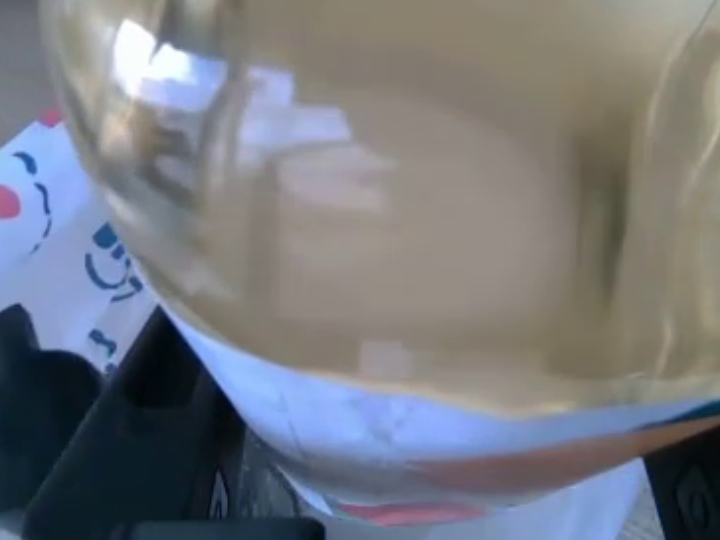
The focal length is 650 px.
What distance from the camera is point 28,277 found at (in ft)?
0.644

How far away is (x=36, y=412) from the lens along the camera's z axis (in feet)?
0.411

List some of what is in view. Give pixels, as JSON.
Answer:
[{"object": "bottle", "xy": [489, 145]}]

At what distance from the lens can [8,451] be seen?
12.4 centimetres

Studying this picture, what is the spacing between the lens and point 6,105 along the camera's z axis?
43.5cm

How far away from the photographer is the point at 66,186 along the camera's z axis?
0.182 metres

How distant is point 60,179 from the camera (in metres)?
0.179

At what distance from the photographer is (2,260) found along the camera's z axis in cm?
17.9

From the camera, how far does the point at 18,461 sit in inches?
4.86
